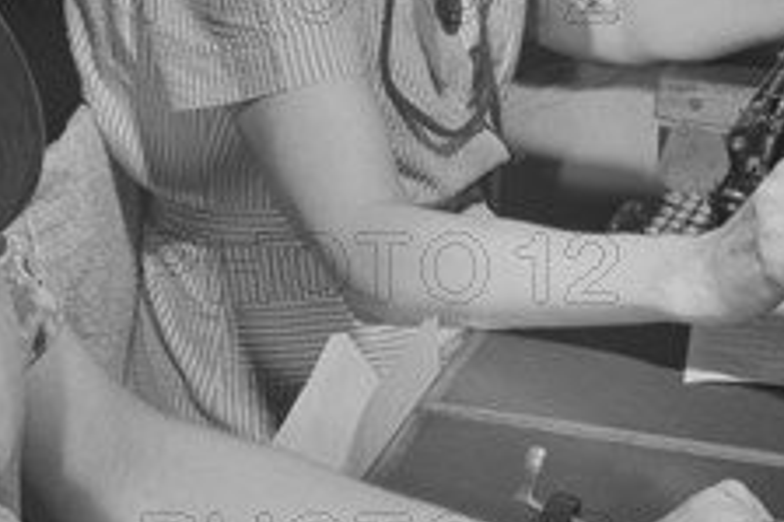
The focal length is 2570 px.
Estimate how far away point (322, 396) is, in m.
2.088
